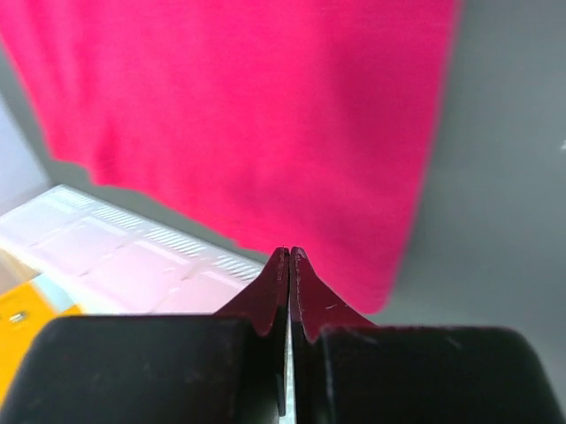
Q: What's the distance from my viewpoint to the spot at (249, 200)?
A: 8.9 inches
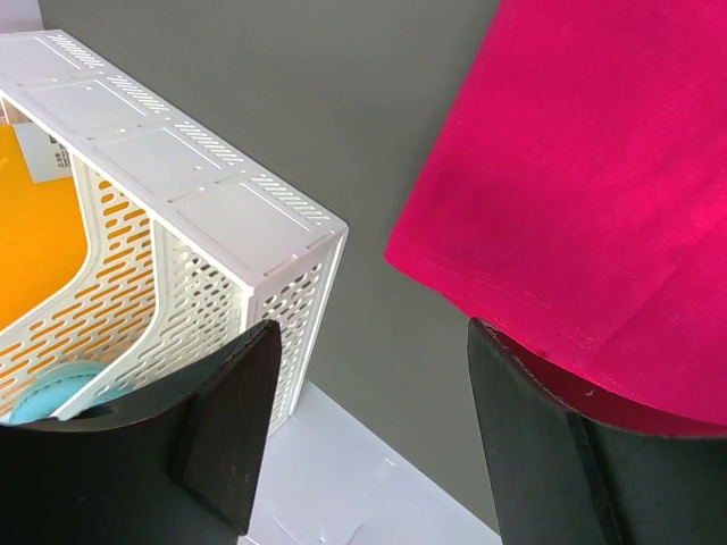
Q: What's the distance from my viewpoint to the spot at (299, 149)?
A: 11.4 inches
